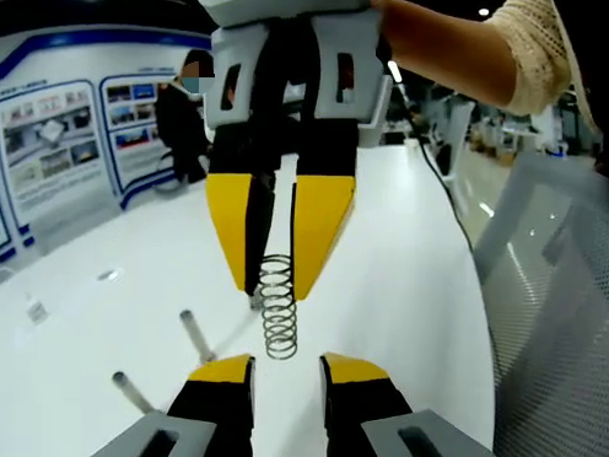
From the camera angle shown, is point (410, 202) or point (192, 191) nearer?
point (410, 202)

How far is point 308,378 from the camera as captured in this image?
0.602ft

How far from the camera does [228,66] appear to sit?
0.100 meters

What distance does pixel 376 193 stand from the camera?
2.072 feet

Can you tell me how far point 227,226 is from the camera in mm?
95

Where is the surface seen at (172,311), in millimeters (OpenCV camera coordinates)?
(-162, 103, 281)

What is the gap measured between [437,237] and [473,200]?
2.714 meters

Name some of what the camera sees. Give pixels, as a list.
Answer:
- spring (279, 308)

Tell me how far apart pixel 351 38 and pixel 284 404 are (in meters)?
0.226

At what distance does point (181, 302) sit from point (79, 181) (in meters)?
2.012

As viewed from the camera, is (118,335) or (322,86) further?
(118,335)

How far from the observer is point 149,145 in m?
2.030

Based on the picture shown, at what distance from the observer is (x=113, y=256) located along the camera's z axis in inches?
19.00

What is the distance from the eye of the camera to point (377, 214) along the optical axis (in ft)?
1.631

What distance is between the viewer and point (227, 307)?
0.283 meters

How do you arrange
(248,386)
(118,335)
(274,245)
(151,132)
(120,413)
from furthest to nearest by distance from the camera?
(151,132), (274,245), (118,335), (120,413), (248,386)

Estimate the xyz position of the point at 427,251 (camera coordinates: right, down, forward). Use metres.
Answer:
(0.176, 0.031, 0.340)

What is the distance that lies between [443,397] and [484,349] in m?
0.064
